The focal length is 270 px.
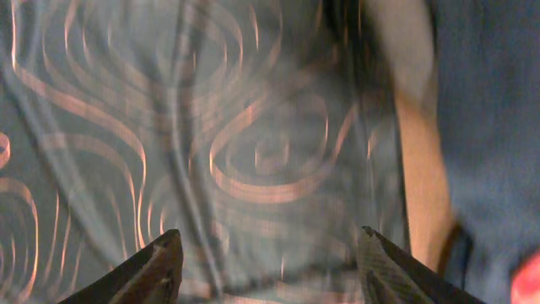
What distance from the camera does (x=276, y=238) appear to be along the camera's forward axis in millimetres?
197

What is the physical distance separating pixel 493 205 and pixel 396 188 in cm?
5.3

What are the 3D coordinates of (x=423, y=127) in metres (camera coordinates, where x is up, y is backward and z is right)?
(0.014, -0.170, 0.098)

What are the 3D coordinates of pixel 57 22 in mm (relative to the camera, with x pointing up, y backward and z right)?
(91, -193, -149)

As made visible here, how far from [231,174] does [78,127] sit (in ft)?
0.403

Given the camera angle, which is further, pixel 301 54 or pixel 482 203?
pixel 301 54

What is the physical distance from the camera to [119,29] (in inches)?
7.39

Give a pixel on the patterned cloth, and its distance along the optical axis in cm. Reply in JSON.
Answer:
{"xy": [252, 127], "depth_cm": 18.6}

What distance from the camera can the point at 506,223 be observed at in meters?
0.131

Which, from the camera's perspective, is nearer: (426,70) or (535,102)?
(535,102)

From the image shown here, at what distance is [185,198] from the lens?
20.2 cm

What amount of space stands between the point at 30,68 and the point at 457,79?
0.279 m

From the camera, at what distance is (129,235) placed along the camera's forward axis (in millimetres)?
214

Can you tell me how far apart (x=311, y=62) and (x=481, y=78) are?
0.290ft

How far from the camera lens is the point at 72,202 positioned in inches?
8.53

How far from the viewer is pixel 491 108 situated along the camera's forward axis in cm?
12.5

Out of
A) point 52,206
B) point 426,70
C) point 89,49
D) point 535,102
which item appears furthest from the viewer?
point 52,206

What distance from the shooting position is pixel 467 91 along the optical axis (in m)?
0.129
